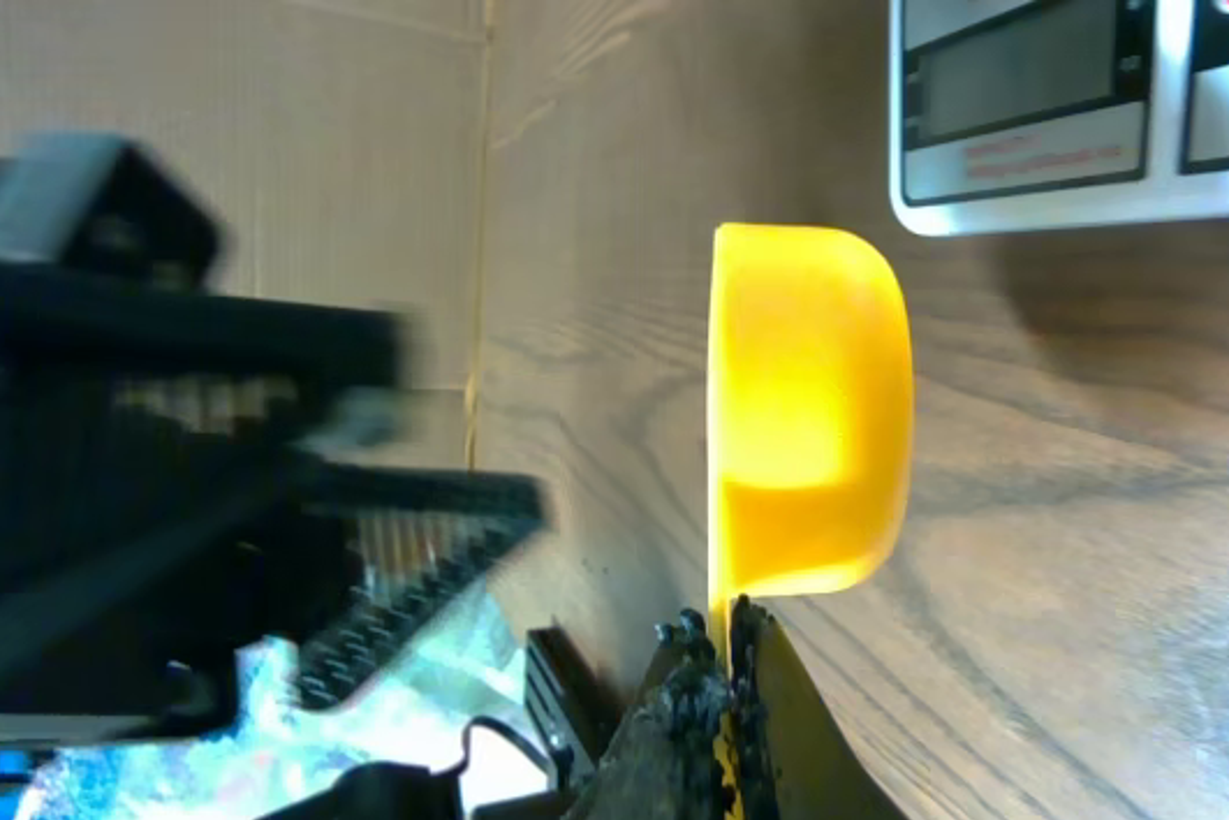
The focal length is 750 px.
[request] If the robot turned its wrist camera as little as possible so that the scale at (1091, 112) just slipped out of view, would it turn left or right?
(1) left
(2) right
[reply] 1
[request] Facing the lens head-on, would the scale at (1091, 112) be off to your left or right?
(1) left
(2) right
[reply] 1
